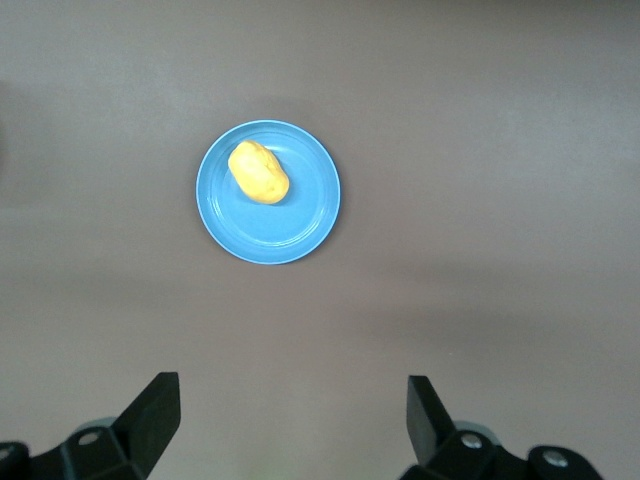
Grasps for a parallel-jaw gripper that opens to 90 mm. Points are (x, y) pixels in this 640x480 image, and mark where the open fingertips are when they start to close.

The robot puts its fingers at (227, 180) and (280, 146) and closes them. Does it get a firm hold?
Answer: Yes

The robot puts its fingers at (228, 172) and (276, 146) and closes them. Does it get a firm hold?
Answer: Yes

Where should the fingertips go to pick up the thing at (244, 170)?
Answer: [[235, 188], [285, 158]]

